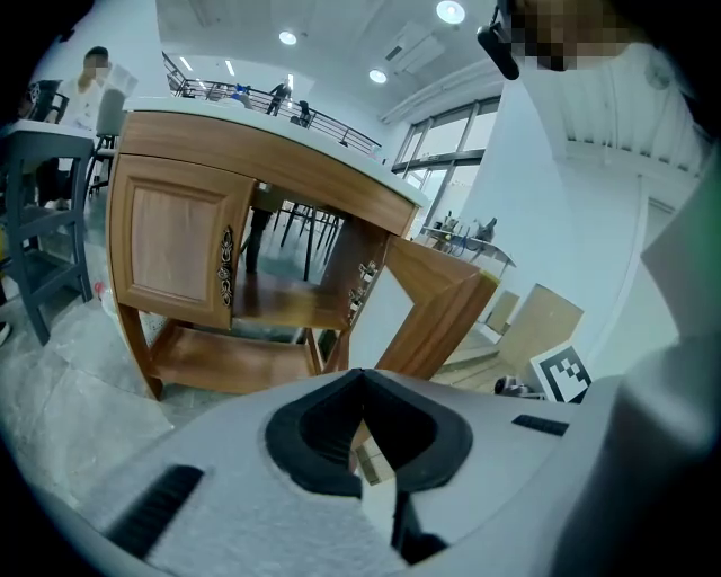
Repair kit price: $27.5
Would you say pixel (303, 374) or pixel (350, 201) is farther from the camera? pixel (303, 374)
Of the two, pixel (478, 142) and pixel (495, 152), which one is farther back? pixel (478, 142)
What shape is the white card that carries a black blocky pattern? The card with the black pattern is square.
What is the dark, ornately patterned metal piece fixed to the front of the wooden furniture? A door handle
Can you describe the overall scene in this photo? A gripper with dark fingers is in front of a wooden piece of furniture with a pale top in a bright indoor space. Around it are a grey floor, white walls and tall windows, with people and a railing in the background.
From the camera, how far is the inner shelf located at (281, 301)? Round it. 41 cm
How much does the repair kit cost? $27.5
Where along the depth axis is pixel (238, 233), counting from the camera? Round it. 22 cm
